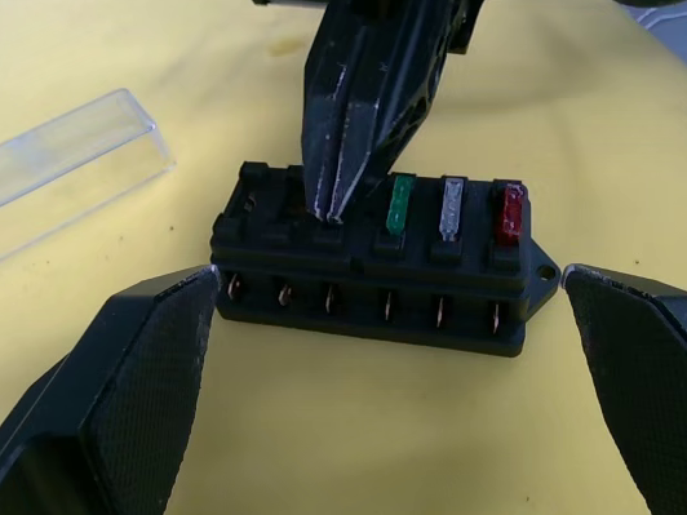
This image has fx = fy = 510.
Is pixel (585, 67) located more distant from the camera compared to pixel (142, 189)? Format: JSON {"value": true}
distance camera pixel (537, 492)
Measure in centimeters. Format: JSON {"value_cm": 12.7}
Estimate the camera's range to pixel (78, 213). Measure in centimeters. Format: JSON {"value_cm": 19.6}
